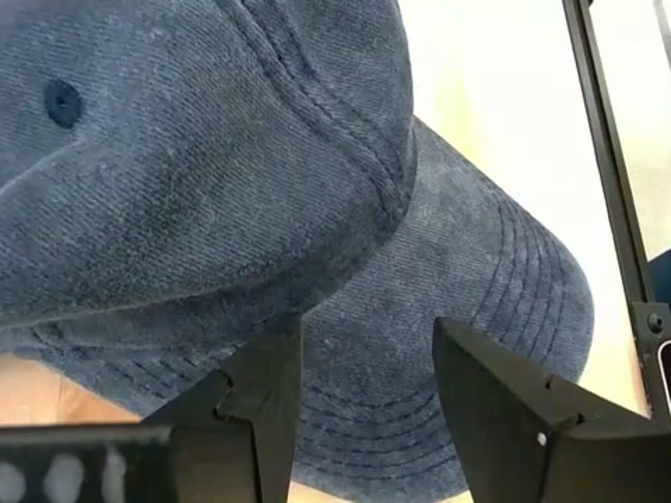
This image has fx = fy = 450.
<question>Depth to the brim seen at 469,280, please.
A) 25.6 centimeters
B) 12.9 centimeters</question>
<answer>B) 12.9 centimeters</answer>
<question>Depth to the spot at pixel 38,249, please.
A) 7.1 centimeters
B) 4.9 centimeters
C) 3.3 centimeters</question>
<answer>A) 7.1 centimeters</answer>
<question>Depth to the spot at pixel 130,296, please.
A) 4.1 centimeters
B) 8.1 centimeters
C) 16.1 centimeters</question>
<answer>B) 8.1 centimeters</answer>
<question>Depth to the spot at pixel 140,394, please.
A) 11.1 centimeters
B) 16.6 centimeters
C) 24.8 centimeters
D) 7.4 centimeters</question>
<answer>A) 11.1 centimeters</answer>
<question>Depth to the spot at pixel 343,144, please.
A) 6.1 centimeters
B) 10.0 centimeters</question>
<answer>B) 10.0 centimeters</answer>
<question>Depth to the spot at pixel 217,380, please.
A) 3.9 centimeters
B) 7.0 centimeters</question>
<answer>B) 7.0 centimeters</answer>
